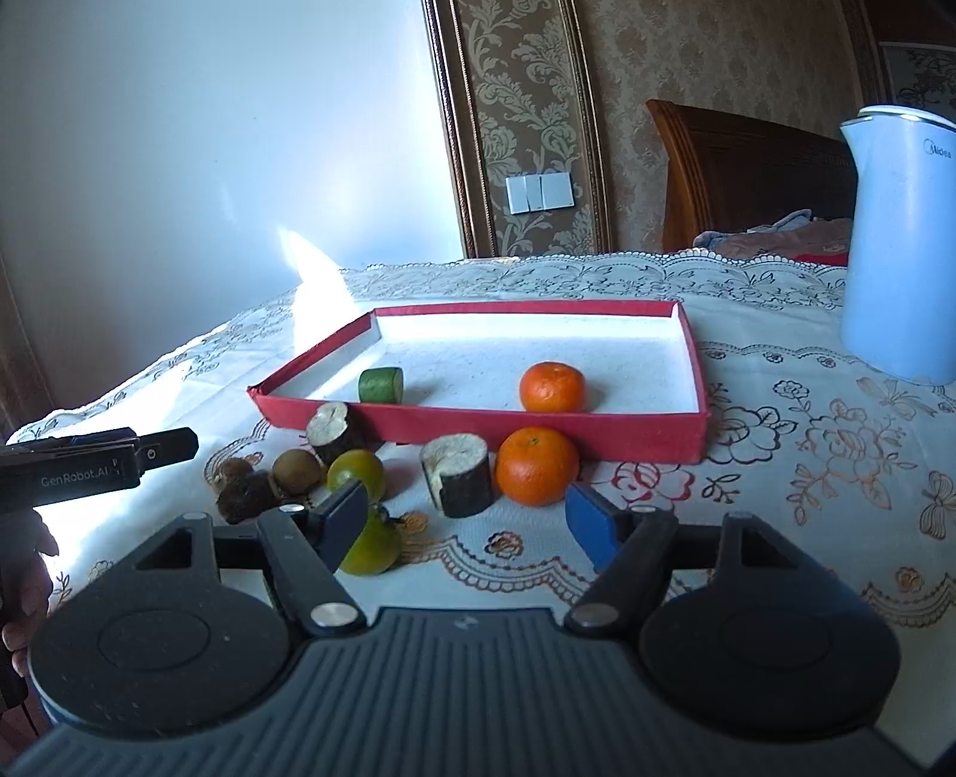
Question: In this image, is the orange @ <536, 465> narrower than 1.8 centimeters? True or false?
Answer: False.

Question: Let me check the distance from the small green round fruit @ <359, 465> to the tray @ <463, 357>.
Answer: Approx. 19 centimeters.

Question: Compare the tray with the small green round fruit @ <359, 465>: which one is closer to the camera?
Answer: The small green round fruit.

